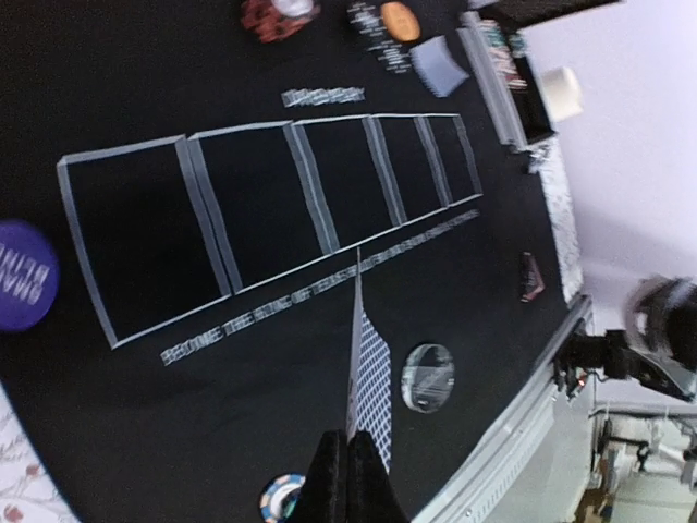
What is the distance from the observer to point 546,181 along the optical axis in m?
0.572

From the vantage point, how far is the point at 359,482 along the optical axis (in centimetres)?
6.7

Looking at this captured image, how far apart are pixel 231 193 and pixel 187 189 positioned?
0.027m

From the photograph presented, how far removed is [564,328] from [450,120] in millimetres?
432

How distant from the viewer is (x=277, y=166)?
22.9cm

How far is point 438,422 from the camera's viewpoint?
1.025 ft

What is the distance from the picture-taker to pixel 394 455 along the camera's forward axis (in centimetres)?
27.1

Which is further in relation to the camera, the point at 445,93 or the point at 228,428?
the point at 445,93

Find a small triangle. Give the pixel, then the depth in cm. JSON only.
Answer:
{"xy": [530, 277], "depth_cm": 45.7}

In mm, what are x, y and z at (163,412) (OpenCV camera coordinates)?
(-93, 80, 164)

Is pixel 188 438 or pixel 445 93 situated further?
pixel 445 93

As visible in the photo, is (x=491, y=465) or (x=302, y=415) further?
(x=491, y=465)

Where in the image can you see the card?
(368,376)

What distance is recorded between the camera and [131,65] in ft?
0.547

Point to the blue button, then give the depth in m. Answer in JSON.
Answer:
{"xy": [22, 289], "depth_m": 0.119}

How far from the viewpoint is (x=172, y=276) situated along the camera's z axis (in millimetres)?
179

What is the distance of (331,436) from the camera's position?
0.281 ft

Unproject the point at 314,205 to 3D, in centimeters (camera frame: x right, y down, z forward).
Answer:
(-2.1, -3.4, 24.5)

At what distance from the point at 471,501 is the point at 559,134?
0.748 m

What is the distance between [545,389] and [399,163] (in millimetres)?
432
